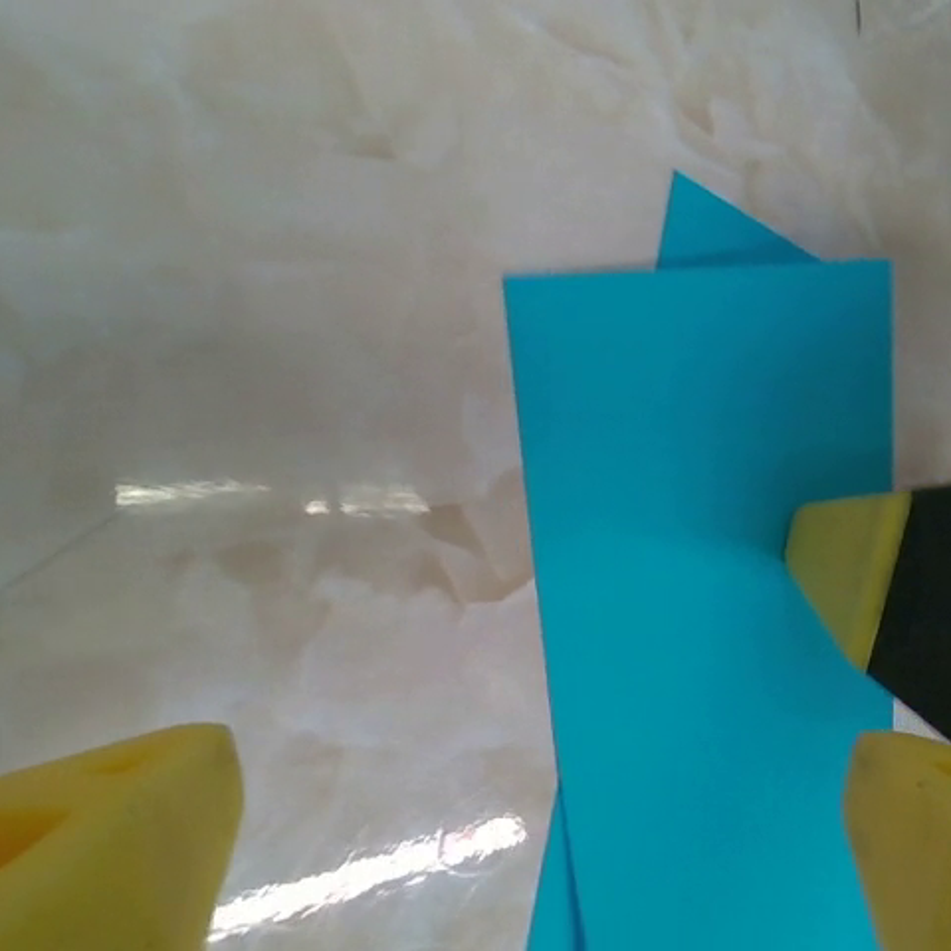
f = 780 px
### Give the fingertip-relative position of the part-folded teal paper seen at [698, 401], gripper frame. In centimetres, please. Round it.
4 right, 1 up, 10 forward

